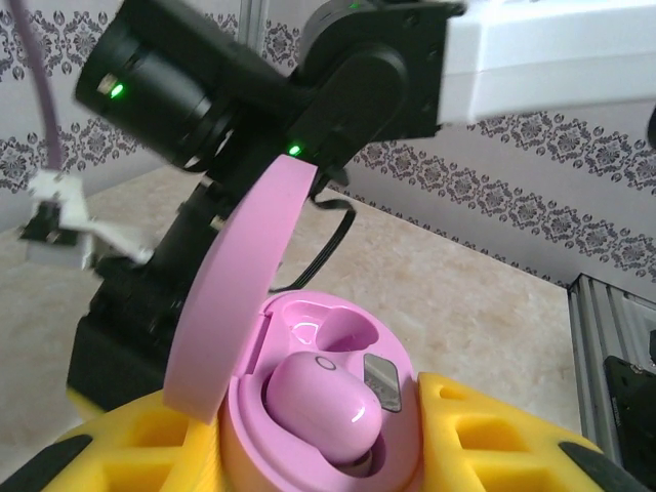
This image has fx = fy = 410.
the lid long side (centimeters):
5.0
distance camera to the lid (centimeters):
5.9
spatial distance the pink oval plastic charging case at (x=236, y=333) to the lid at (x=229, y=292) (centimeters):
0.6
